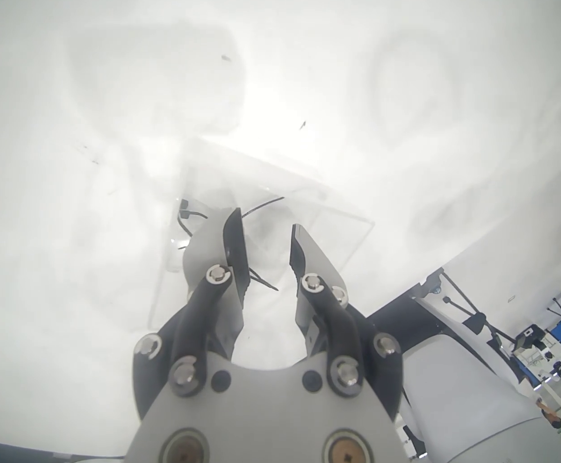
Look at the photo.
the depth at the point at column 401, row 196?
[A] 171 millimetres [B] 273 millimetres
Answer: A
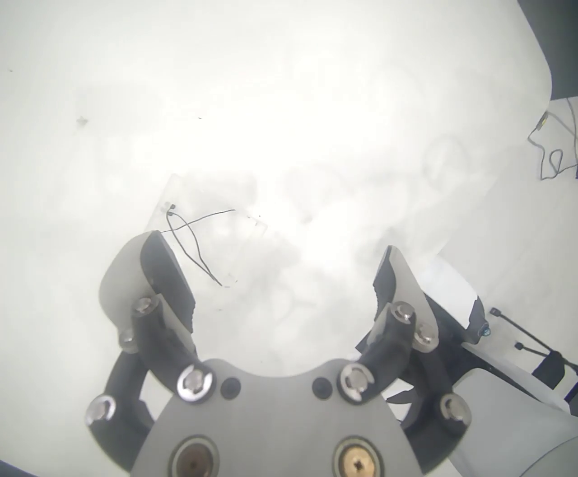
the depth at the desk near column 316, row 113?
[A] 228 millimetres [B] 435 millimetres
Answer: A
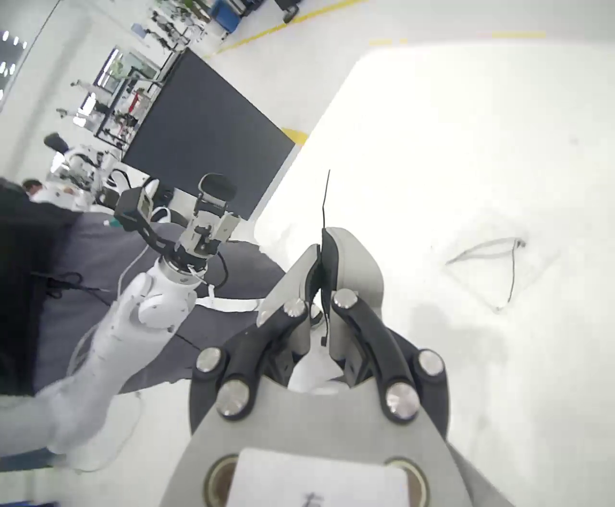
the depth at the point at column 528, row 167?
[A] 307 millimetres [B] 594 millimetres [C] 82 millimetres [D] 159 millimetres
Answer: A
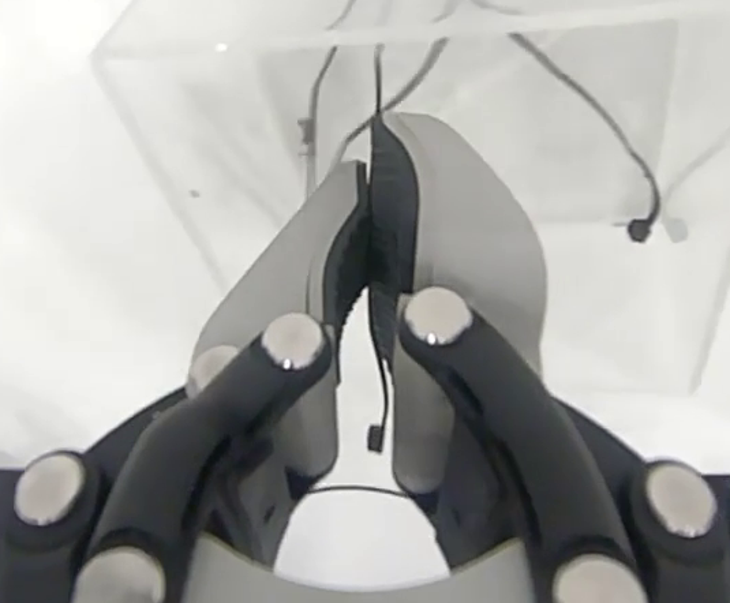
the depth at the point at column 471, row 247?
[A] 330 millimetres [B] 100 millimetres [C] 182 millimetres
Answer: B
